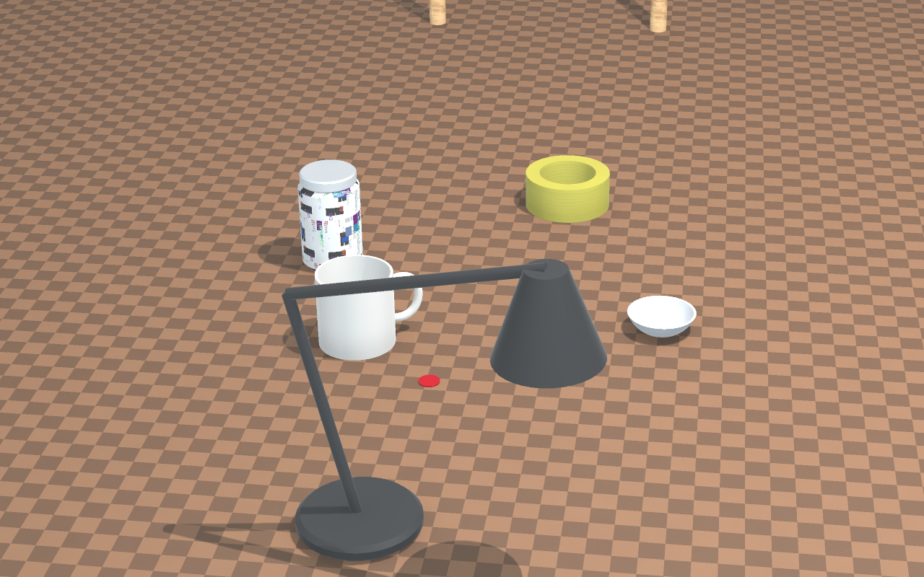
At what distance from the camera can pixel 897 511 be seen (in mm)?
1726

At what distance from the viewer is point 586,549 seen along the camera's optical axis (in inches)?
66.08

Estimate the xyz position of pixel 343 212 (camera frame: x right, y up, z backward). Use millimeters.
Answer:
(-146, 94, -2153)

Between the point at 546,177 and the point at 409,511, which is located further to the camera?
the point at 546,177

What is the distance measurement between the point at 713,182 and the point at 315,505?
925 millimetres

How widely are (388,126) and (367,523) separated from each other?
3.379 ft

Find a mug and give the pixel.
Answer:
[359, 314]

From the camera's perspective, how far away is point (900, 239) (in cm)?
224.9

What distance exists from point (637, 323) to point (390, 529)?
1.561ft

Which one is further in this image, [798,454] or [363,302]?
[363,302]

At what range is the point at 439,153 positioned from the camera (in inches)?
99.01

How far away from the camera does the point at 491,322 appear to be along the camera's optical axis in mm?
2075

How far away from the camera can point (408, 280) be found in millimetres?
1563

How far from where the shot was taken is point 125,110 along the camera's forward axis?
2680mm

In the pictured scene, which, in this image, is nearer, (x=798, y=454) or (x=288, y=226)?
(x=798, y=454)

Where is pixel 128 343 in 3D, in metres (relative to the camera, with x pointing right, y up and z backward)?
(-0.393, -0.065, -2.045)

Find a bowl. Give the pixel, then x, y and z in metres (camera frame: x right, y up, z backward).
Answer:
(661,315), at (0.238, -0.032, -2.072)

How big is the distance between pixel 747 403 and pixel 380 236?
0.598 m

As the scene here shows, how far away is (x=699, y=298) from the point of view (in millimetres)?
2118
